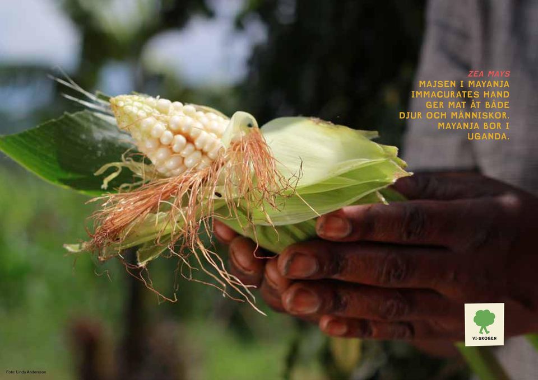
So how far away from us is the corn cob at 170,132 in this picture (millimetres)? 385 millimetres.
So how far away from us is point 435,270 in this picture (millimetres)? 459 millimetres.
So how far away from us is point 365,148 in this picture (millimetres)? 398 millimetres.
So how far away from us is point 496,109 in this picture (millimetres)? 495 millimetres.
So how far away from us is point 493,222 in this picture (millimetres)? 472 millimetres.
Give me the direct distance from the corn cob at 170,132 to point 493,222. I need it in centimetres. 21.2 centimetres.
